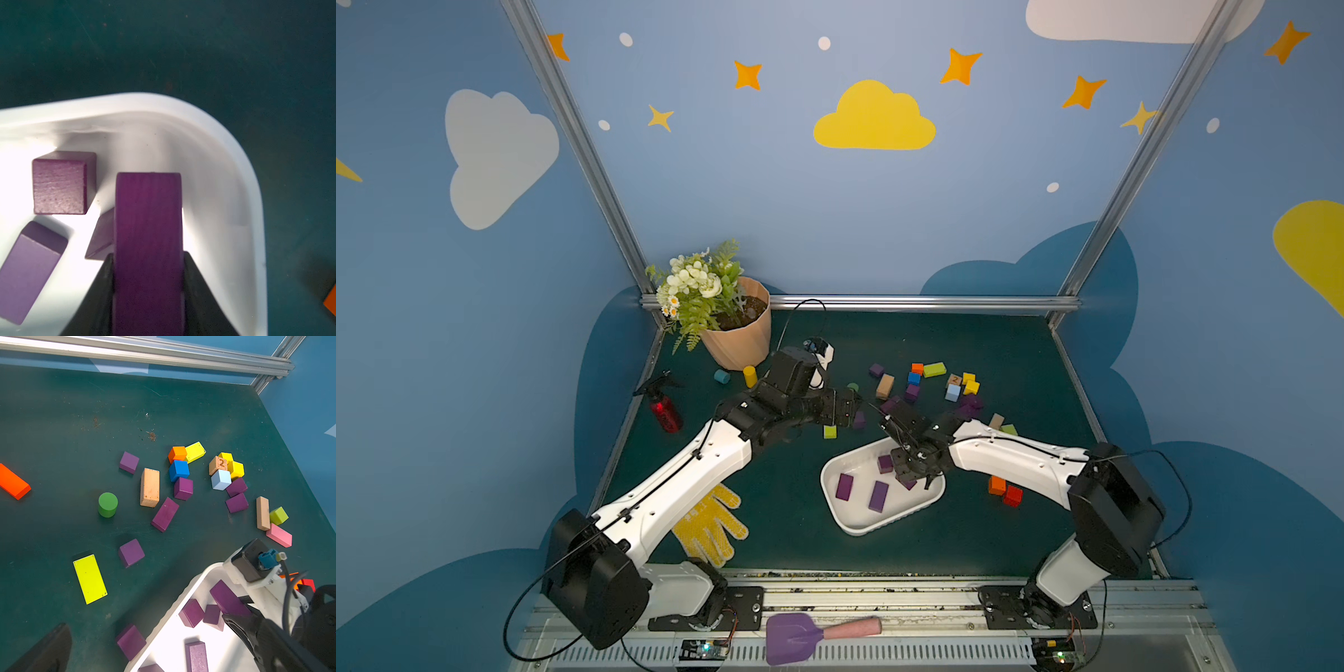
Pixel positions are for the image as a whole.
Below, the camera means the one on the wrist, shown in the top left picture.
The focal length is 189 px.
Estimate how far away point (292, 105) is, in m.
0.14
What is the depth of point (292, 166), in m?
0.14
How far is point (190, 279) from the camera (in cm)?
7.5
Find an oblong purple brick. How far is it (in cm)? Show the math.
Position in the image: (147, 221)
Edge pixels: (113, 254), (183, 254)
Apparent size = 183 − 113 = 70 px
True size ≈ 2.9 cm
Distance = focal length × true size ÷ apparent size = 189 × 2.9 ÷ 70 = 7.8 cm
